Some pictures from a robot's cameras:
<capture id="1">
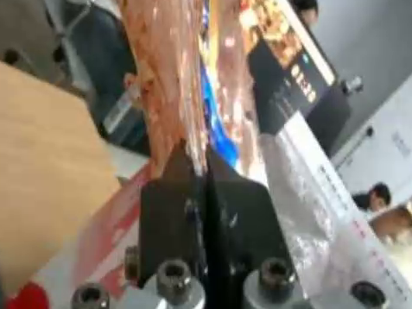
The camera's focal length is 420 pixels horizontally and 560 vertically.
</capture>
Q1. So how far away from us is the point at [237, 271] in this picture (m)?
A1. 0.102 m.

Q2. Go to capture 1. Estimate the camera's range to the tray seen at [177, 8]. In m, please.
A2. 0.137 m.

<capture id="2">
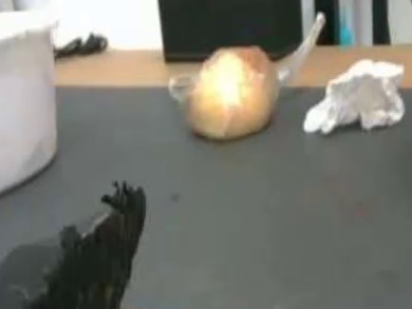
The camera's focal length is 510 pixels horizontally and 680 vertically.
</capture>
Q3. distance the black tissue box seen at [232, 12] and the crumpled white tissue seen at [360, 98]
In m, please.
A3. 0.433 m.

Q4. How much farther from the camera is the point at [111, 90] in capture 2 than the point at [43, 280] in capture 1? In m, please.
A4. 0.324 m.

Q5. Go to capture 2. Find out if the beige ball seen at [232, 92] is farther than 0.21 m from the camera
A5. Yes.

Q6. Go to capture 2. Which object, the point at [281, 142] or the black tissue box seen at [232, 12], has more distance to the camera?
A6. The black tissue box seen at [232, 12].

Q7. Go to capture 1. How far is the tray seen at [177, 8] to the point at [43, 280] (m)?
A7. 0.350 m.

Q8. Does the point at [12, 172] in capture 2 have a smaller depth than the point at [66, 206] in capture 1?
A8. Yes.

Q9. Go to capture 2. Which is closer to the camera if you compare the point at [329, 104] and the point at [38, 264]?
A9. The point at [38, 264].

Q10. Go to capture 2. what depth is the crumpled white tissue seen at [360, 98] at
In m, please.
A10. 0.456 m.

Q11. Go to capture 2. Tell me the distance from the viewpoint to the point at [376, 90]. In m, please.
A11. 0.453 m.

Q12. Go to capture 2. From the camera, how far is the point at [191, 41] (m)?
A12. 0.893 m.

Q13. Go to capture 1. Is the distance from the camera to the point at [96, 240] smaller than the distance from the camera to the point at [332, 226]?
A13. Yes.

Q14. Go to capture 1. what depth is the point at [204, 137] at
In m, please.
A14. 0.141 m.

